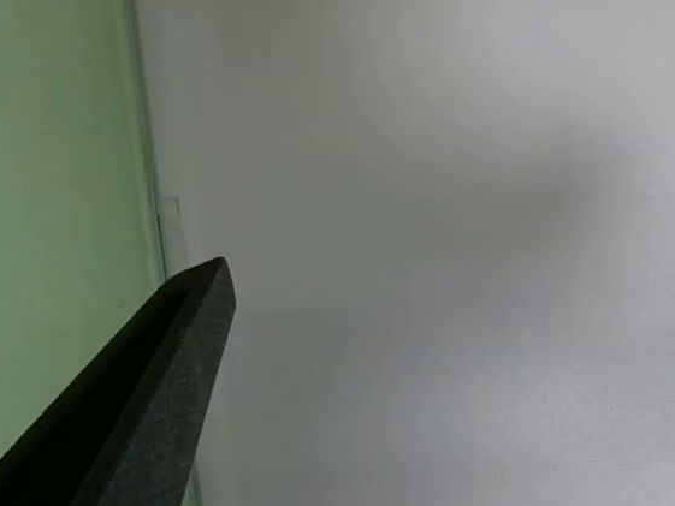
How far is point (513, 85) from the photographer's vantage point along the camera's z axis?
0.230 meters

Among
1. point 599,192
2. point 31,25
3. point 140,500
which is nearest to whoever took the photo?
point 140,500

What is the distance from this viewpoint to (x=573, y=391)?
0.739 ft

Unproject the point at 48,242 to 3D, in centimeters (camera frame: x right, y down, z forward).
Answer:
(-8.8, -0.2, 26.0)

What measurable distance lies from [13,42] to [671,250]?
21.0 cm

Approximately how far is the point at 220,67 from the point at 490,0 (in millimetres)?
83

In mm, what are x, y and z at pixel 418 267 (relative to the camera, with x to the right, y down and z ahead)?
(25, 5, 236)

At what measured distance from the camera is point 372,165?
239 millimetres

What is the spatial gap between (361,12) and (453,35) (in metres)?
0.028

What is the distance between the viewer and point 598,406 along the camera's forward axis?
22.3 centimetres

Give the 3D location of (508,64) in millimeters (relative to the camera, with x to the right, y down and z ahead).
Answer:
(51, -56, 231)

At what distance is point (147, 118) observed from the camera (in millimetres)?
255

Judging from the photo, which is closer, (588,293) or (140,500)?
(140,500)

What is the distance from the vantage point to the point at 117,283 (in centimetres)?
25.5

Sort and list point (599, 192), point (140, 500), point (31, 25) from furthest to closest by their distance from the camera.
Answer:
point (31, 25) → point (599, 192) → point (140, 500)

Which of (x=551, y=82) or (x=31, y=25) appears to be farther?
(x=31, y=25)

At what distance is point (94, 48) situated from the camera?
0.257m

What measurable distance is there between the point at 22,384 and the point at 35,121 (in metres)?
0.082

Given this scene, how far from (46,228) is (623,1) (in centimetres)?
18.8

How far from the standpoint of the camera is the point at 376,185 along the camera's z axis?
23.9cm

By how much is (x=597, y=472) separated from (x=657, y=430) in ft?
0.073

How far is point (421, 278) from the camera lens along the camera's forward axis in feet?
0.774
